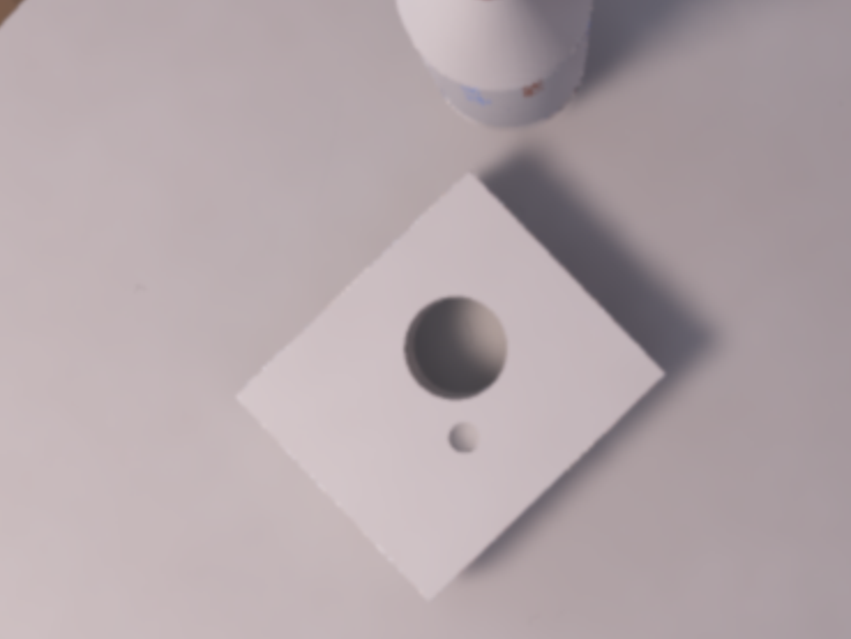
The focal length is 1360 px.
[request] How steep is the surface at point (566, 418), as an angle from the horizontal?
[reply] 0 deg
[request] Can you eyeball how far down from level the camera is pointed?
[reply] 84 deg
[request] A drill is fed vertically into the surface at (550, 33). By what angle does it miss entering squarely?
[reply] 63 deg
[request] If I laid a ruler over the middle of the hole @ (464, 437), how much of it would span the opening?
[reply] 12 mm
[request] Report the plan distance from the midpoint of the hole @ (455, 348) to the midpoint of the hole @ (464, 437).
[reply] 35 mm
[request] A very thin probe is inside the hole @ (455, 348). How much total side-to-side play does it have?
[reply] 40 mm
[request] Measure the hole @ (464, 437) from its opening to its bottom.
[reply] 5 mm
